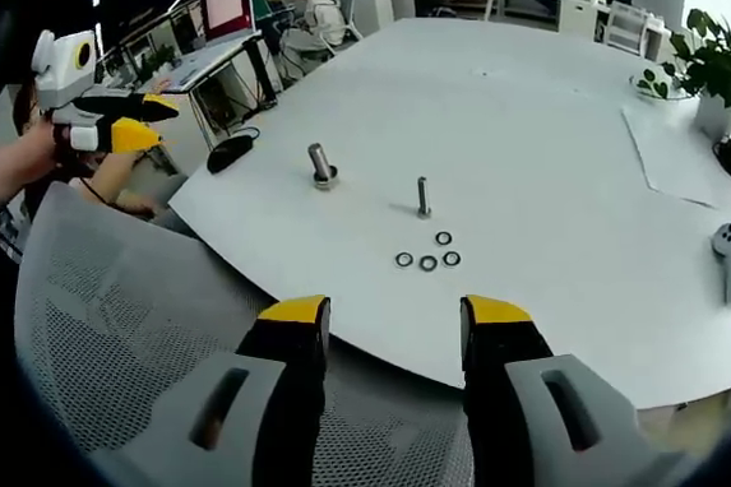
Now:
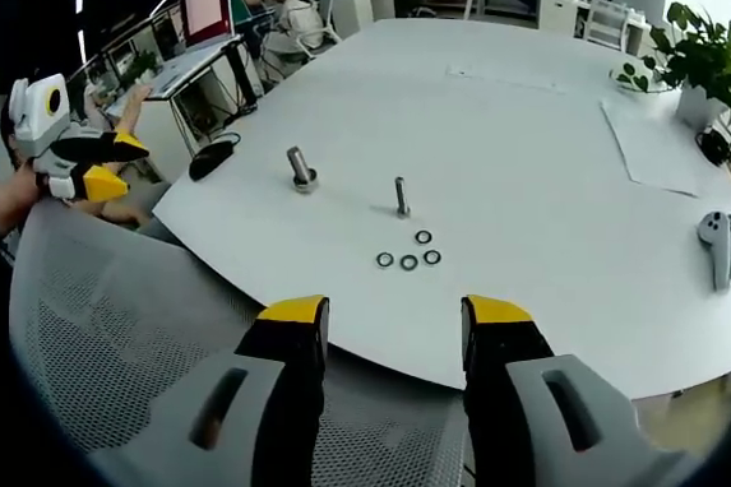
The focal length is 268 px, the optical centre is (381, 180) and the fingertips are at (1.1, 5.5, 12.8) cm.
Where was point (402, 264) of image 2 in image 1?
[421, 264]
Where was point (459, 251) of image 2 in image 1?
[478, 253]
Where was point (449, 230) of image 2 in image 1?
[469, 230]
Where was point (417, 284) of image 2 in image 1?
[435, 286]
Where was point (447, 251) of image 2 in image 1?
[466, 253]
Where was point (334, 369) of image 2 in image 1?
[343, 367]
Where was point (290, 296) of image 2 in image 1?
[296, 294]
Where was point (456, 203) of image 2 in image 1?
[477, 205]
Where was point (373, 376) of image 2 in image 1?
[382, 375]
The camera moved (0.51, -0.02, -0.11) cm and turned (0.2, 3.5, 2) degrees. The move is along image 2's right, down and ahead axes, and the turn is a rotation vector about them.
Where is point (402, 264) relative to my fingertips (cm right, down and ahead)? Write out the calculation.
Same point in image 1: (421, 264)
Lens distortion: small
Corrected for the turn = (421, 264) rotated by (-0.2, -3.5, -2) degrees = (407, 263)
Parallax in x = 407 - 402 = 5 px, too small to triangulate
Estimated depth ≈ 28.0 cm
Right of the camera ≈ 2.2 cm
Down from the camera ≈ 9.0 cm
Offset = (right, down, depth) - fingertips = (2.2, 9.0, 28.0) - (1.1, 5.5, 12.8) = (1.1, 3.5, 15.2) cm
Between the fingers? no
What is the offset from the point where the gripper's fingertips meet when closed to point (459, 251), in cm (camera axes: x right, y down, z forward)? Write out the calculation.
Same point in image 1: (478, 253)
Lens distortion: small
Corrected for the turn = (478, 253) rotated by (-0.2, -3.5, -2) degrees = (462, 249)
Parallax in x = 462 - 459 = 3 px, too small to triangulate
Estimated depth ≈ 27.8 cm
Right of the camera ≈ 8.6 cm
Down from the camera ≈ 7.8 cm
Offset = (right, down, depth) - fingertips = (8.6, 7.8, 27.8) - (1.1, 5.5, 12.8) = (7.5, 2.3, 15.0) cm
Between the fingers? no
